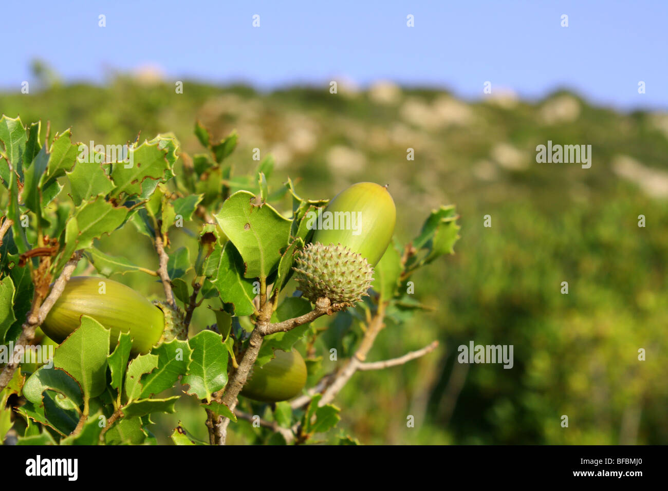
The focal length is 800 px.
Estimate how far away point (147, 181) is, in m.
0.185
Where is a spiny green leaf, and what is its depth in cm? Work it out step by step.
Location: (86, 357)
Endpoints: (85, 315), (86, 399)
Size in pixels = √((86 − 85)² + (399 − 315)²) = 84 px
Physical size ≈ 1.8 cm
Distance from the camera = focal length × physical size / size in pixels = 800 × 1.8 / 84 = 17.1 cm
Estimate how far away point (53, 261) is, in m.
0.173
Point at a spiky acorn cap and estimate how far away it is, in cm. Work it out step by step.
Location: (332, 273)
Endpoints: (294, 264), (371, 282)
Size in pixels = √((371 − 294)² + (282 − 264)²) = 79 px
Physical size ≈ 1.7 cm
Distance from the camera = focal length × physical size / size in pixels = 800 × 1.7 / 79 = 17.2 cm
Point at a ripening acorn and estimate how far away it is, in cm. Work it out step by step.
Location: (113, 314)
Endpoints: (55, 303), (184, 327)
Size in pixels = √((184 − 55)² + (327 − 303)²) = 131 px
Physical size ≈ 3.1 cm
Distance from the camera = focal length × physical size / size in pixels = 800 × 3.1 / 131 = 18.9 cm
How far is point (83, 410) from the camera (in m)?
0.183
